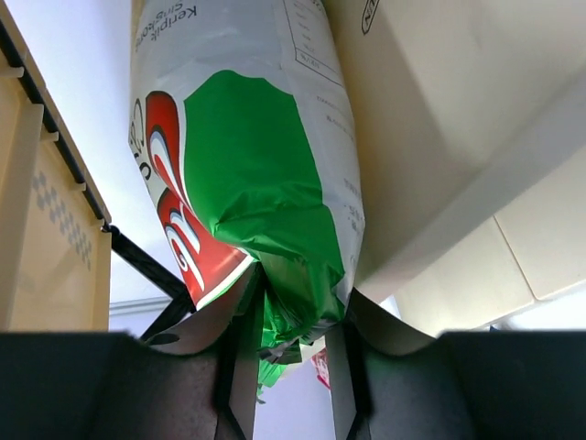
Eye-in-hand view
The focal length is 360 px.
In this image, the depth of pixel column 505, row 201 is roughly 10 centimetres.
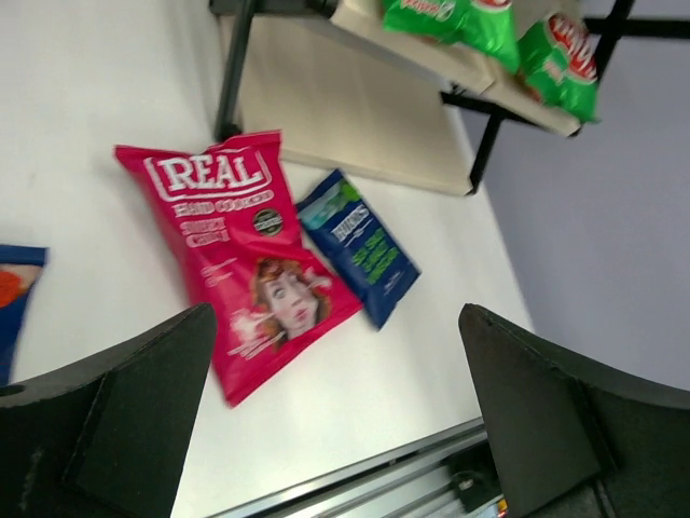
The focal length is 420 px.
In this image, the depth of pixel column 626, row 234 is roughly 75 centimetres.
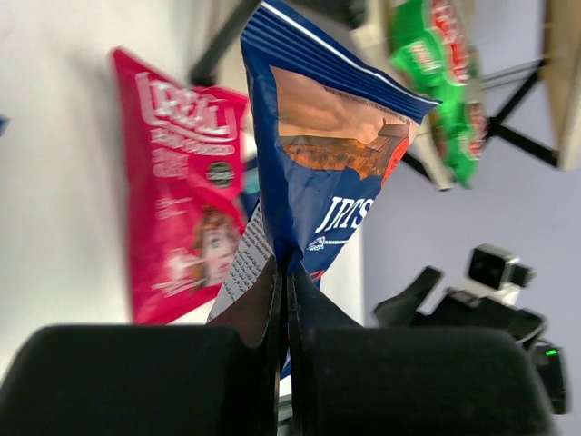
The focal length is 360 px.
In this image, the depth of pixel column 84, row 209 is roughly 31 centimetres.
